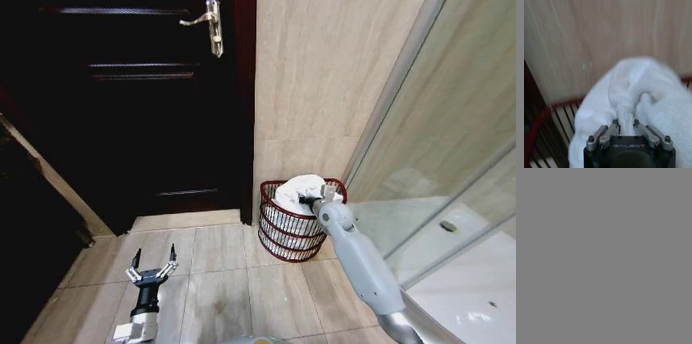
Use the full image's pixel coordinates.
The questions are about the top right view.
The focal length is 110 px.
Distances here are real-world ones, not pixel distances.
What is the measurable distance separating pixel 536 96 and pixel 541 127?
10.3 cm

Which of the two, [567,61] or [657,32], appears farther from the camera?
[567,61]

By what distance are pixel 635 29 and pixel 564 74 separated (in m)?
0.208

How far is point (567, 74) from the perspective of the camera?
322mm

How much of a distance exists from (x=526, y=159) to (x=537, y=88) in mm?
166

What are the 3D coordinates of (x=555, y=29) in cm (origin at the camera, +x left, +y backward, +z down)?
(11.9, -27.7, -9.5)

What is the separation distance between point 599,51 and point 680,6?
0.201 m

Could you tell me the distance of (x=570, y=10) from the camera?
258 millimetres

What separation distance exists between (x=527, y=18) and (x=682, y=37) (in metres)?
0.362

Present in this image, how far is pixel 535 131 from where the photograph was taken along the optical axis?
0.796 feet

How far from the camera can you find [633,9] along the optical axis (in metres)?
0.249

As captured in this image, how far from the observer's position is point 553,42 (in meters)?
0.289

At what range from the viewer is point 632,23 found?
261mm

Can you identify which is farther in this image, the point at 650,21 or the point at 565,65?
the point at 565,65

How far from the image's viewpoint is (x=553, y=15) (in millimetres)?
265

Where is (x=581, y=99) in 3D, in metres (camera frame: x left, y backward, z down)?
(0.066, -0.300, 0.030)

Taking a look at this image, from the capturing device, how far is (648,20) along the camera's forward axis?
256 mm

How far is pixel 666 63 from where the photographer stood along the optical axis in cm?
29.2

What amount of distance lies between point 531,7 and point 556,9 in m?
0.052

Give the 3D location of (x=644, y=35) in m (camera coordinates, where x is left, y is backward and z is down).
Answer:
(-0.089, -0.269, -0.088)
